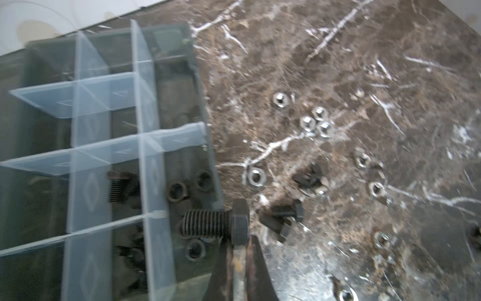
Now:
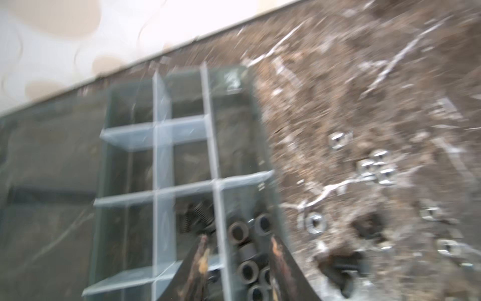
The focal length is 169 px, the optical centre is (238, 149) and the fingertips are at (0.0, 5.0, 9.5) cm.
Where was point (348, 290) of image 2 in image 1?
[282, 234]
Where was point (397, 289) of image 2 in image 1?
[332, 231]
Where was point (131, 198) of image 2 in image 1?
[46, 157]
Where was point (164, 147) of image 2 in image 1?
[93, 109]
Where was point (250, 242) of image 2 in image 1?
[189, 198]
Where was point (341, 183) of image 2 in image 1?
[284, 140]
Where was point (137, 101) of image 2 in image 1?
[70, 67]
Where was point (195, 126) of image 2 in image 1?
[127, 85]
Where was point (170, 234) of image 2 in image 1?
[99, 199]
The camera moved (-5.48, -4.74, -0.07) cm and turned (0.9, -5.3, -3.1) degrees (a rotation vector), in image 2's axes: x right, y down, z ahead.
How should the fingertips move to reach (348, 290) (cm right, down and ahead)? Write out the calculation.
Same point in image 1: (282, 234)
Lens distortion: small
Corrected for the turn = (282, 234) rotated by (-0.9, 5.3, 3.1) degrees = (295, 243)
Shift in x = 295 − 348 = -53 px
Pixels from centre = 295 − 238 = 57 px
Depth = (focal length × move right − pixels from centre × move ahead) / shift = (169 × (-5.48) − 57 × (-0.07)) / (-53) = (-926.12 − (-3.99)) / (-53) = -922.13 / (-53) = 17.4 cm
Right of the camera ≈ 11.3 cm
Down from the camera ≈ 13.7 cm
From the fingertips = (right, down, depth) − fingertips = (11.3, 13.7, 17.4) − (0.0, 5.0, 9.5) = (11.3, 8.7, 7.9) cm
If I closed now, would that point be between the fingertips? no
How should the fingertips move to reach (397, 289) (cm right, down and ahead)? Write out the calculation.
Same point in image 1: (332, 231)
Lens distortion: small
Corrected for the turn = (332, 231) rotated by (-0.9, 5.3, 3.1) degrees = (349, 245)
Shift in x = 349 − 397 = -48 px
Pixels from centre = 349 − 238 = 111 px
Depth = (focal length × move right − pixels from centre × move ahead) / shift = (169 × (-5.48) − 111 × (-0.07)) / (-48) = (-926.12 − (-7.77)) / (-48) = -918.35 / (-48) = 19.1 cm
Right of the camera ≈ 18.1 cm
Down from the camera ≈ 14.9 cm
From the fingertips = (right, down, depth) − fingertips = (18.1, 14.9, 19.1) − (0.0, 5.0, 9.5) = (18.1, 9.9, 9.6) cm
If I closed now, would that point be between the fingertips? no
